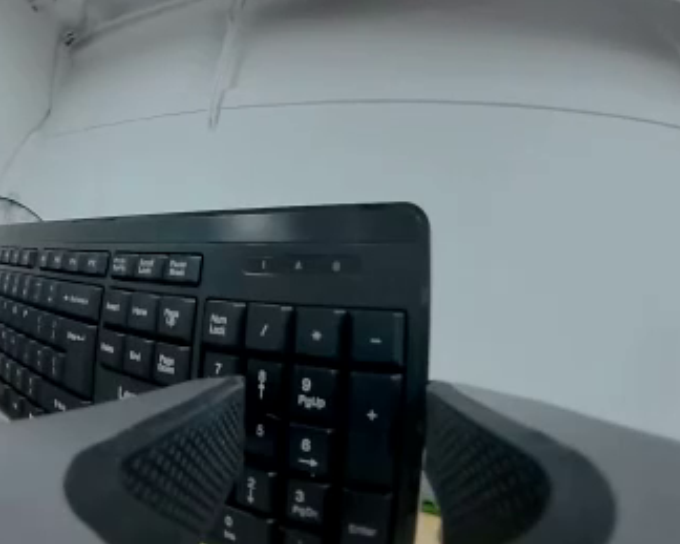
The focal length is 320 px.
**Taking depth into account, what's the distance between the surface at (x=546, y=381) and the surface at (x=601, y=55)? Round it.**
Estimated: 158 centimetres.

**What's the camera's distance to the surface at (x=601, y=55)? Round it.**
Close to 112 centimetres.

**Quick one: depth of the surface at (x=521, y=34)? Round it.**
The depth is 121 centimetres.

**From the camera, how far is the surface at (x=546, y=381)? Round it.**
Its depth is about 95 centimetres.

